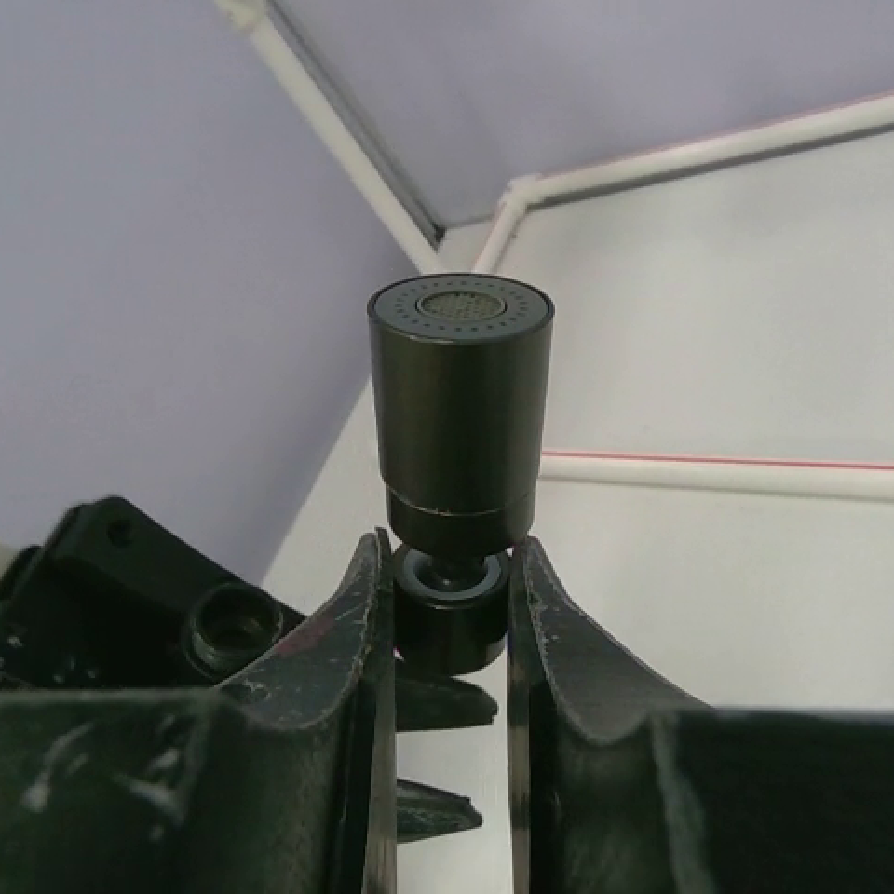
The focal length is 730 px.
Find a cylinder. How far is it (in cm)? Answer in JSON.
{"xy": [459, 339], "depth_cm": 9.9}
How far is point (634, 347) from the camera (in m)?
0.653
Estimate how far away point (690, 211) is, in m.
0.721
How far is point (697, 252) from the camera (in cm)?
68.0
